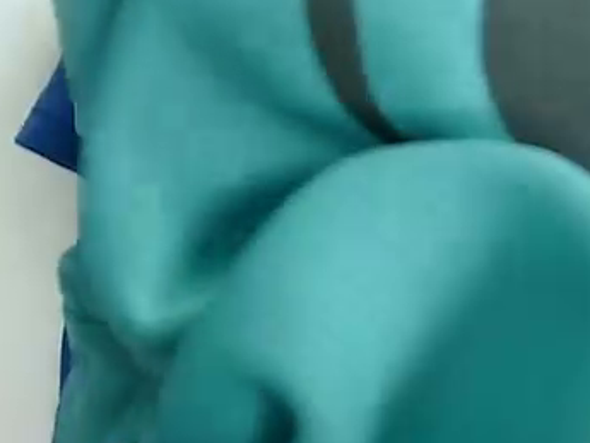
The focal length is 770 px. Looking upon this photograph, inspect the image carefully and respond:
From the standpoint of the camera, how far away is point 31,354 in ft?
0.719

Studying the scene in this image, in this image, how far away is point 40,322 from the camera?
21.9cm

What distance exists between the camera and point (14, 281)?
0.725 feet

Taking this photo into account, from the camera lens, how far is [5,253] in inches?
8.75

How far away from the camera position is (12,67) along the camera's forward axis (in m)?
0.225

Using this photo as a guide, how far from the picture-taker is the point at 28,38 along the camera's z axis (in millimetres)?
225

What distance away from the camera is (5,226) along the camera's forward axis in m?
0.223

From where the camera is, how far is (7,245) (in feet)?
0.729

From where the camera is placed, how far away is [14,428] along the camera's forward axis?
0.219 metres
